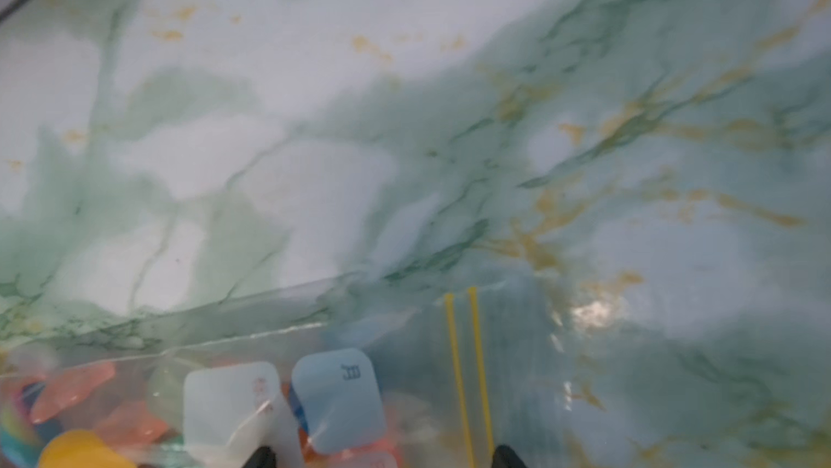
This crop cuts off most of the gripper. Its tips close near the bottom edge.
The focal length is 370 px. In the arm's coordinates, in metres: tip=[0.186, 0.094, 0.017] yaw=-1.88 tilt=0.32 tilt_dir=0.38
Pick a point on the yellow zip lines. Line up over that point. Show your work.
Yellow zip lines: at (470, 392)
Where the gripper would land: (382, 440)
Offset right in the picture ≈ 0.023 m
Offset up in the picture ≈ 0.018 m
Picture right, in the arm's axes = (cos(yaw), sin(yaw)) = (cos(-1.88), sin(-1.88)) = (-0.304, -0.953)
Picture up, in the arm's axes = (-sin(yaw), cos(yaw)) = (0.953, -0.304)
Move = offset right · picture right + offset up · picture up = 0.023 · (-0.304, -0.953) + 0.018 · (0.953, -0.304) = (0.010, -0.027) m
Goal = tip + move = (0.186, 0.094) + (0.010, -0.027) = (0.196, 0.067) m
Length of the move = √(0.010² + (-0.027)²) = 0.029 m
Lined up before the move (within 0.02 m)? 0.029 ≥ 0.02, so no
